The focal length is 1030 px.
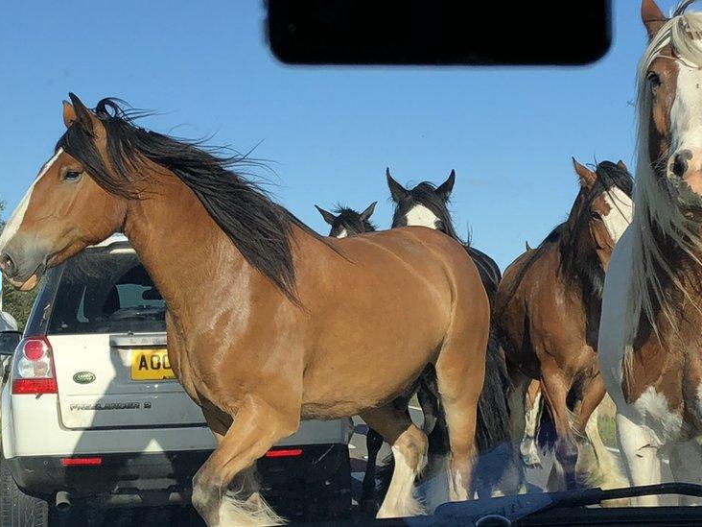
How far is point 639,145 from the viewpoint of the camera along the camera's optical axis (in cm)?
399

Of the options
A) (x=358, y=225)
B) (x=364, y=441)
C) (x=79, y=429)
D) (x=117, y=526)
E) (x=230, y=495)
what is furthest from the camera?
(x=364, y=441)

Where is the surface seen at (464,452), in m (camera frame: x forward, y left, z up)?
(6.28, -0.69, -1.15)

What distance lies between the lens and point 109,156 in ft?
16.5

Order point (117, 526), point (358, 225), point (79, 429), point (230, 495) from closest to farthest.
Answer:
point (230, 495) < point (79, 429) < point (117, 526) < point (358, 225)

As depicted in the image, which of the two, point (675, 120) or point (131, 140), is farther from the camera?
point (131, 140)

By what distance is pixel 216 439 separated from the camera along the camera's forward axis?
531cm

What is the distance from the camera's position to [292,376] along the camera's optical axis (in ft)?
16.1

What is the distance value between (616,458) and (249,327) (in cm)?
558

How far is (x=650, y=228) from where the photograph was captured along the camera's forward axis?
158 inches

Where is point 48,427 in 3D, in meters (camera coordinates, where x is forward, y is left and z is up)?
(5.83, 1.72, -0.93)

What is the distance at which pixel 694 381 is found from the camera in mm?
3853

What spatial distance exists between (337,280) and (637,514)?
10.7ft

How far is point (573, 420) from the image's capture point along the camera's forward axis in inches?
301

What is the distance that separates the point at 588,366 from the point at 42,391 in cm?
419

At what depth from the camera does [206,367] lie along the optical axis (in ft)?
15.9

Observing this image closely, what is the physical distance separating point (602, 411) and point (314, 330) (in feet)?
33.5

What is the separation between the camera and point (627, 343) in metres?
4.18

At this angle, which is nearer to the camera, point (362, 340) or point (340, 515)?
point (362, 340)

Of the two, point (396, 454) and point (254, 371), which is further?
point (396, 454)

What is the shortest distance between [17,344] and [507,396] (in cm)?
393

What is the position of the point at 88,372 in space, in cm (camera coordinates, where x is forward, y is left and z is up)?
(590, 151, -63)

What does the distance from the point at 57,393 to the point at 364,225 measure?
4211mm
